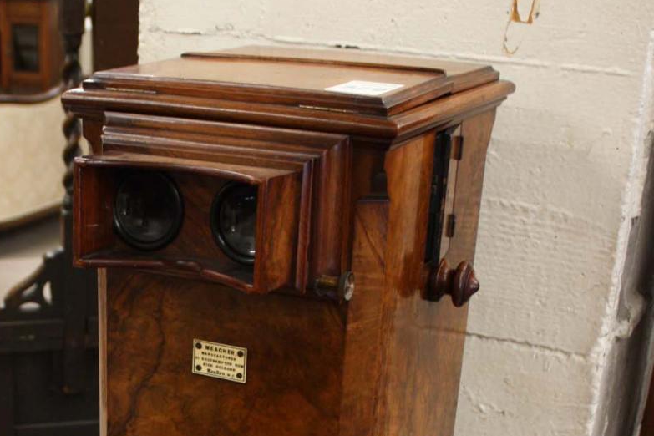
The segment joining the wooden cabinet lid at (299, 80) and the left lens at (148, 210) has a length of 139 mm.
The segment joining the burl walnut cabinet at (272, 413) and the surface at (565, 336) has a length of 319 mm.
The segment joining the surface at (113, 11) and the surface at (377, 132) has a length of 788 mm.
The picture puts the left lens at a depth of 1156 mm.
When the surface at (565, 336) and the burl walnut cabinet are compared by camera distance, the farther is the surface at (565, 336).
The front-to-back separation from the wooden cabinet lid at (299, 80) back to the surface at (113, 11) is 623 mm.
